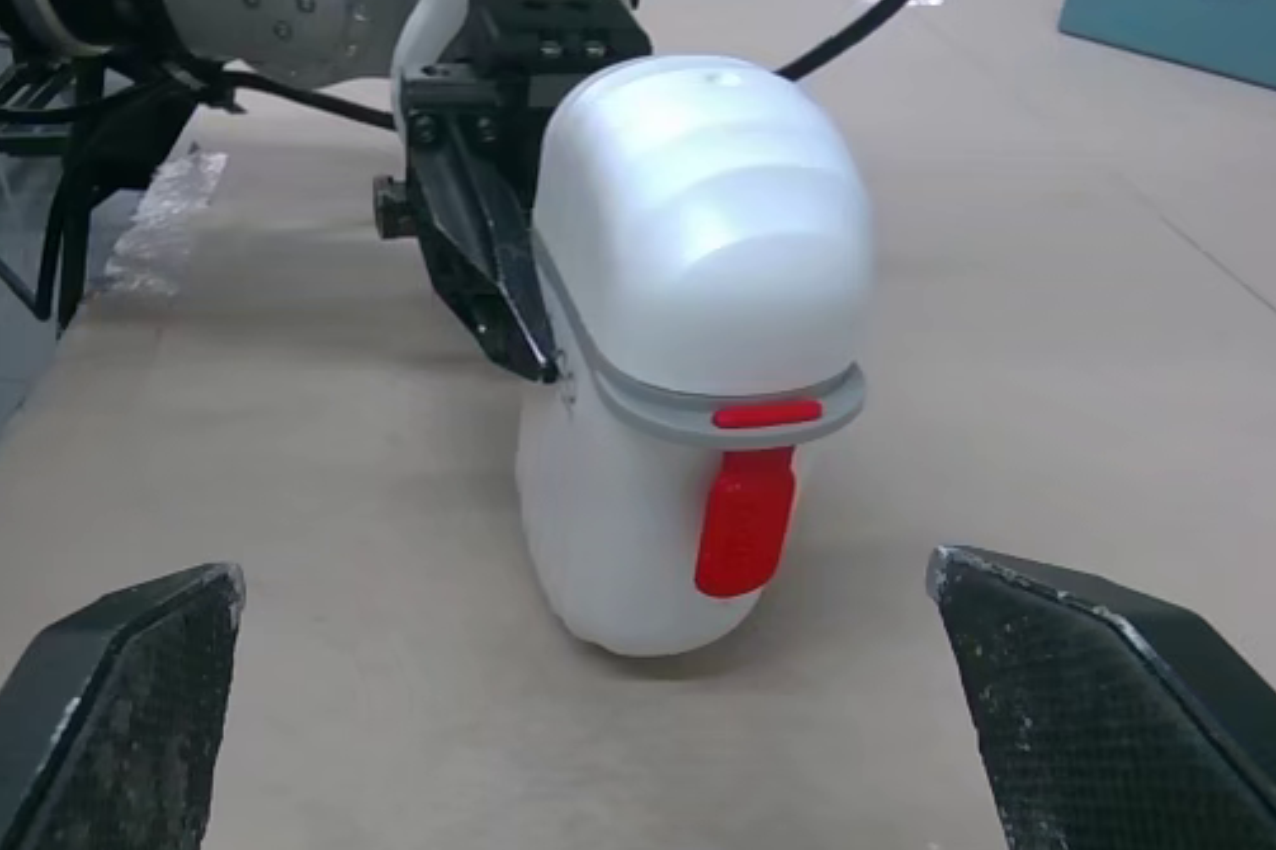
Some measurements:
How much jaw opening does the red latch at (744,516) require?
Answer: 1.4cm.
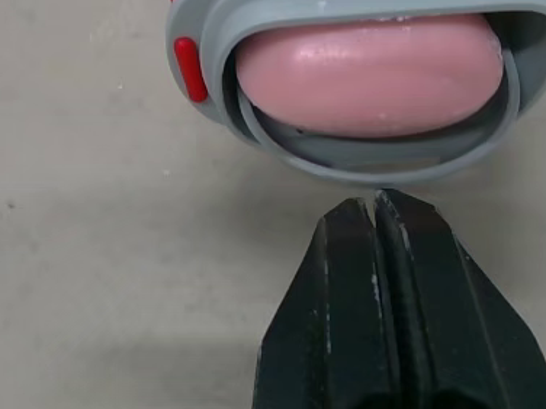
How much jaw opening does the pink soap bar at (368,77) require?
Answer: 2.0cm.
